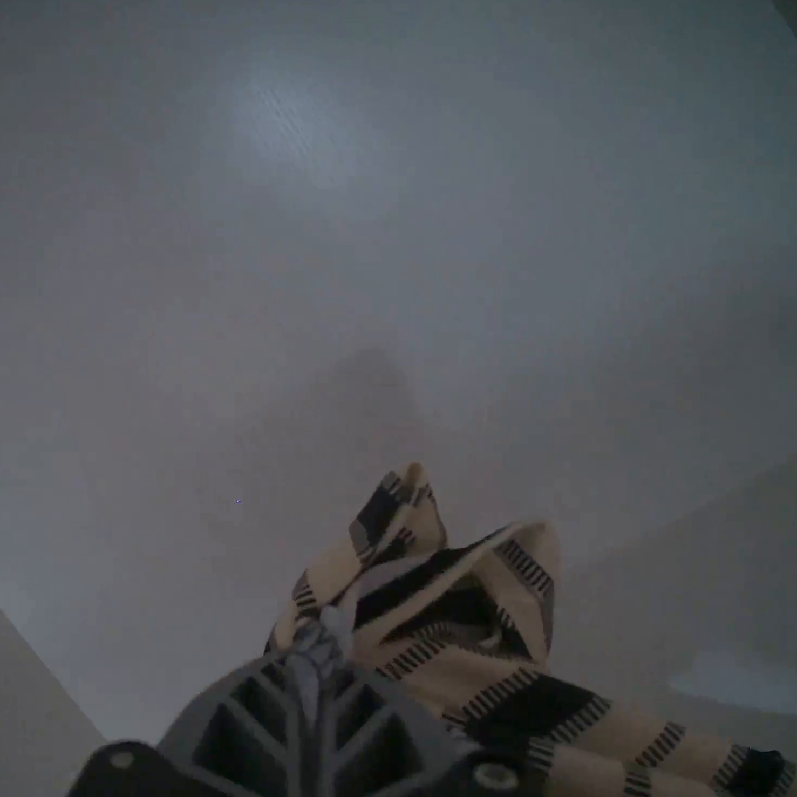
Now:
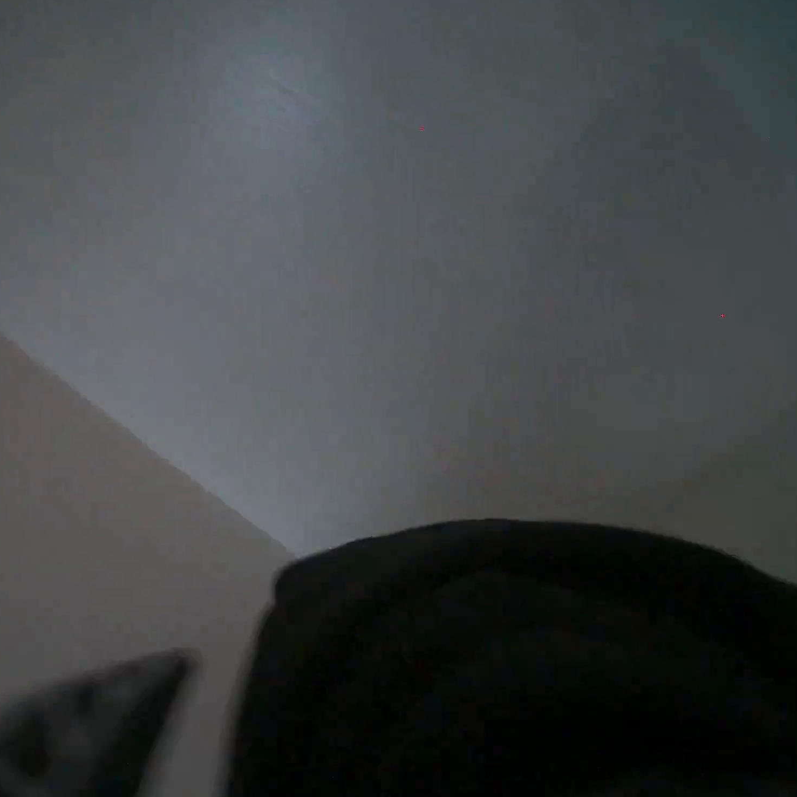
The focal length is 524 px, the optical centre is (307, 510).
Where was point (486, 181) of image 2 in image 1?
[176, 400]
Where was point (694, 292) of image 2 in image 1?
[314, 524]
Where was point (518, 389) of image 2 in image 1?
[175, 551]
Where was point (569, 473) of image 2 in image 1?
[205, 623]
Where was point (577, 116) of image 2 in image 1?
[252, 374]
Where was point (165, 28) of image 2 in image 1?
out of view
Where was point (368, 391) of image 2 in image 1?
[70, 515]
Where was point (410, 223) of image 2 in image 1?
[119, 410]
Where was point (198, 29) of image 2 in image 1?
[12, 211]
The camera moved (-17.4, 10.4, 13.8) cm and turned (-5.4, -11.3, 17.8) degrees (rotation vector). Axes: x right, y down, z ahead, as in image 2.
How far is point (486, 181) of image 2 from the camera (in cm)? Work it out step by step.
In image 1: (176, 400)
Lens distortion: too large to triangulate
Depth by eye: about 32.4 cm
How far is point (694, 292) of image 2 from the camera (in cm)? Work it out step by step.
In image 1: (314, 524)
Lens distortion: too large to triangulate
Depth by eye: about 32.9 cm
